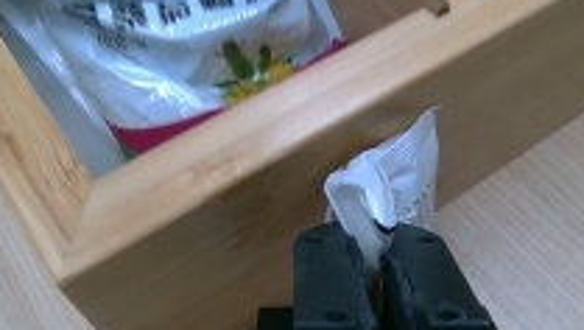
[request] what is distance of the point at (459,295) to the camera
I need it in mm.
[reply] 77 millimetres.
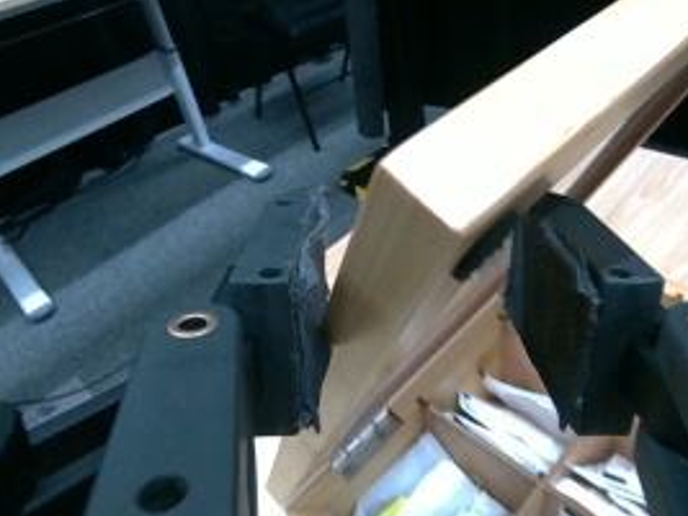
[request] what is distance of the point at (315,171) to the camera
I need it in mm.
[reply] 1888 millimetres.
